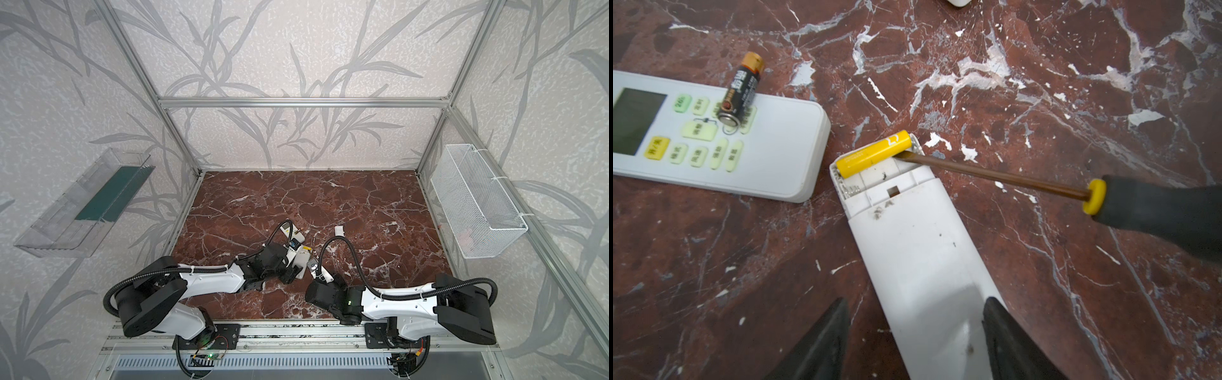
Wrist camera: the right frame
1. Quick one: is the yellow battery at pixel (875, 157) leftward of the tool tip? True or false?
True.
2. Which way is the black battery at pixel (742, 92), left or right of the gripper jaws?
Left.
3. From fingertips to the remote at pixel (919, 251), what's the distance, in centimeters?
2.5 cm.
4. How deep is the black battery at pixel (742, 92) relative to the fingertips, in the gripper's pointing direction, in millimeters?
62 mm.
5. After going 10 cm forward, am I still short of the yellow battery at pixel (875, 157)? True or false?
False.
